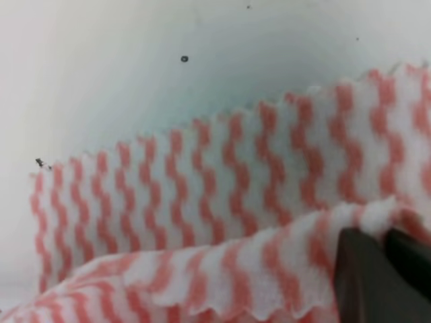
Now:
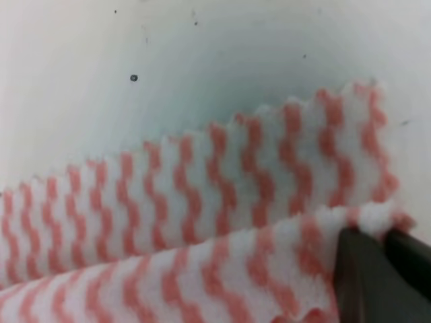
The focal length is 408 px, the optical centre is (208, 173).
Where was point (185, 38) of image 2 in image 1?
[236, 20]
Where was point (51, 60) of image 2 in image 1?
[100, 41]
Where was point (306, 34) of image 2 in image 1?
[359, 17]
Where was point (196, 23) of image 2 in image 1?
[249, 7]
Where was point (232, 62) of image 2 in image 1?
[283, 43]
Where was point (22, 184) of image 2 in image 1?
[72, 158]
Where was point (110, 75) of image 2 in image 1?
[160, 56]
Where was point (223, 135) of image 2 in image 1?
[272, 114]
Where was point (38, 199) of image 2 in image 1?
[88, 172]
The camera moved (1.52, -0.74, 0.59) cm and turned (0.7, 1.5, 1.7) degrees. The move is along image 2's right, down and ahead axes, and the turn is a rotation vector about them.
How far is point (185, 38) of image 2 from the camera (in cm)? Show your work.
Match in image 1: (236, 20)
Lens distortion: small
Without the rotation = (236, 20) rotated by (-0.7, -1.5, -1.7) degrees = (221, 25)
Parallax in x = 221 - 185 = 36 px
Pixels from centre = 221 - 208 = 13 px
Depth = (focal length * move right - pixels from centre * move ahead) / parallax = (408 * 1.52 - 13 * 0.59) / 36 = (620.16 - 7.67) / 36 = 612.49 / 36 = 17.0 cm
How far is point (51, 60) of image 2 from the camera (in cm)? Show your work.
Match in image 1: (100, 41)
Lens distortion: small
Without the rotation = (100, 41) rotated by (-0.7, -1.5, -1.7) degrees = (85, 49)
Parallax in x = 85 - 51 = 34 px
Pixels from centre = 85 - 208 = -123 px
Depth = (focal length * move right - pixels from centre * move ahead) / parallax = (408 * 1.52 - (-123) * 0.59) / 34 = (620.16 - (-72.57)) / 34 = 692.73 / 34 = 20.4 cm
